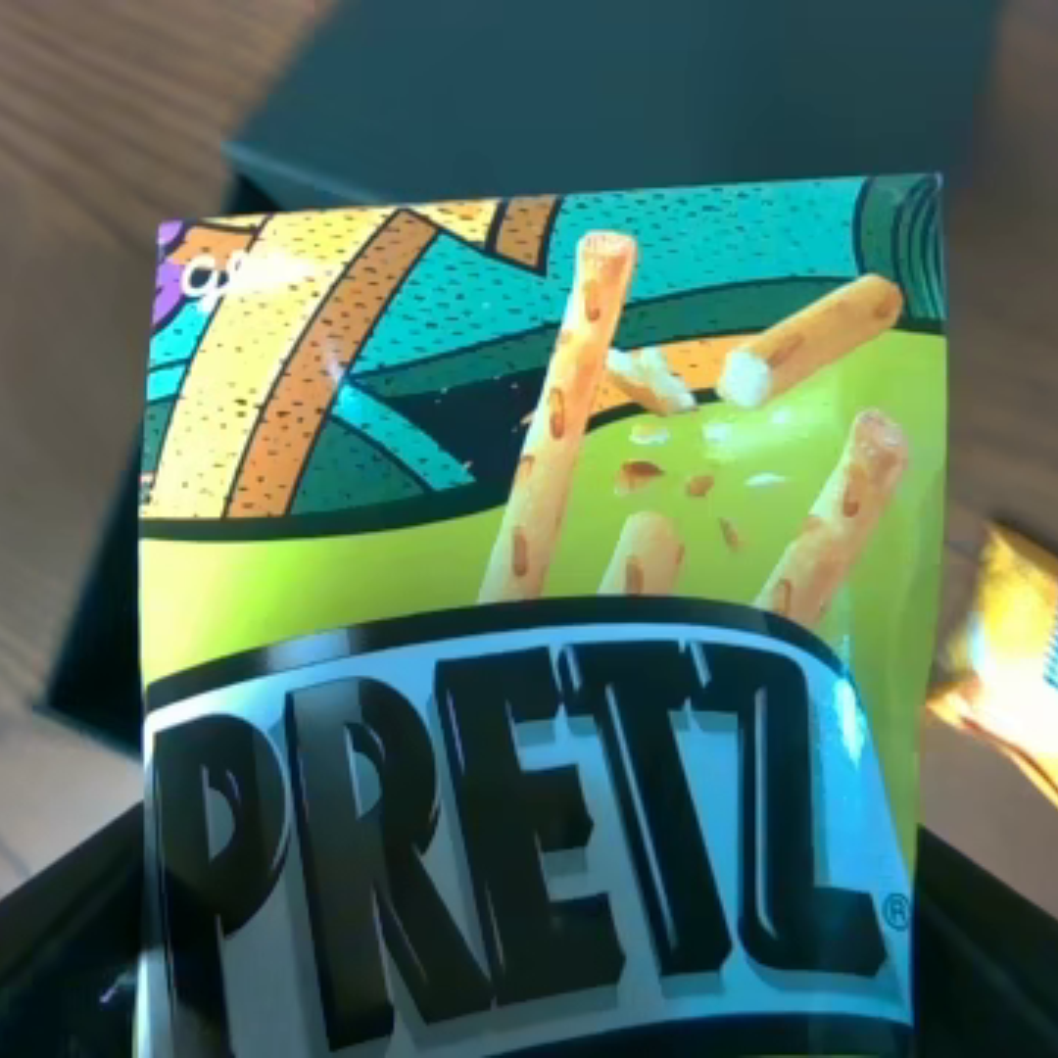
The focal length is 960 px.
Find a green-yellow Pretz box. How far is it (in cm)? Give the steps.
Pixel: (545, 421)
Endpoints: (142, 617), (933, 617)
Size in the image = 933 - 142 = 791 px
True size ≈ 6.9 cm
Distance = focal length · true size / size in the image = 960 · 6.9 / 791 = 8.4 cm
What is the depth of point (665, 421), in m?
0.085
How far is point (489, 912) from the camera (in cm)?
7.1
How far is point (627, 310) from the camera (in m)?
0.088
